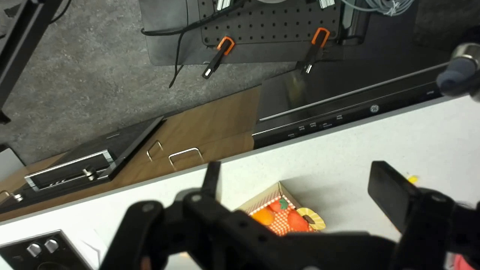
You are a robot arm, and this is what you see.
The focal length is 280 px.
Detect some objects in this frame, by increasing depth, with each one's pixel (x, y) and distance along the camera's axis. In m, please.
orange black clamp: [318, 41]; 0.601 m
black perforated metal plate: [257, 21]; 0.605 m
orange black clamp: [224, 47]; 0.625 m
cardboard fruit box: [275, 208]; 0.702 m
black stove: [52, 251]; 0.928 m
wooden cabinet: [222, 128]; 1.029 m

